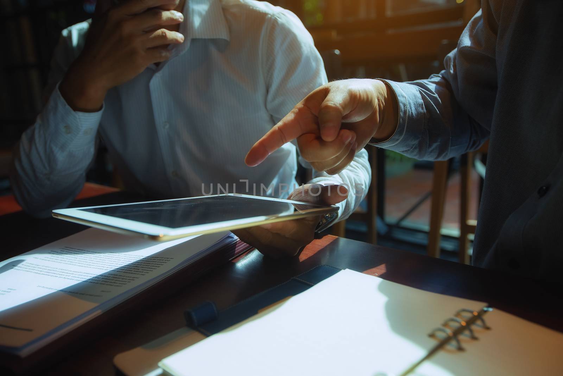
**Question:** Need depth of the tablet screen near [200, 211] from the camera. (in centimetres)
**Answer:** 45.7 centimetres.

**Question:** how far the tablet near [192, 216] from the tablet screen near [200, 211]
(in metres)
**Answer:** 0.027 metres.

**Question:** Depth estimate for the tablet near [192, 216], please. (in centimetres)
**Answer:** 43.0 centimetres.

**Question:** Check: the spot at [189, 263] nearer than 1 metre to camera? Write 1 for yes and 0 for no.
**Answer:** 1

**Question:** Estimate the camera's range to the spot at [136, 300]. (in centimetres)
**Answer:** 43.4 centimetres.

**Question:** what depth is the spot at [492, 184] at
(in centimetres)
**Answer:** 60.5 centimetres.

